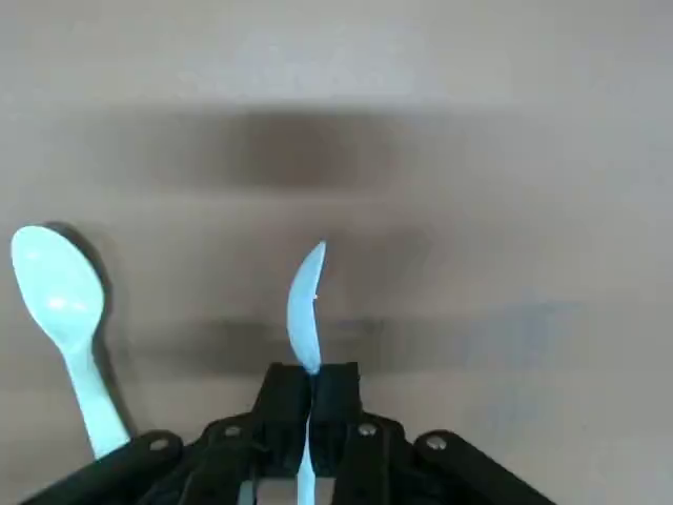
<question>distance from camera to the green spoon at x=63, y=316?</question>
<answer>17.1 centimetres.</answer>
<question>distance from camera to the point at x=337, y=186?</question>
<answer>16.6 centimetres.</answer>
<question>distance from camera to the point at x=170, y=242?</question>
<answer>17.0 centimetres.</answer>
<question>distance from camera to the point at x=467, y=456?</question>
<answer>9.4 centimetres.</answer>
<question>distance from camera to the point at x=427, y=442?</question>
<answer>9.9 centimetres.</answer>
<question>distance from camera to the point at x=616, y=33?</question>
<answer>15.2 centimetres.</answer>
<question>What distance separates the point at x=389, y=227 from the camera?</question>
<answer>17.2 centimetres.</answer>
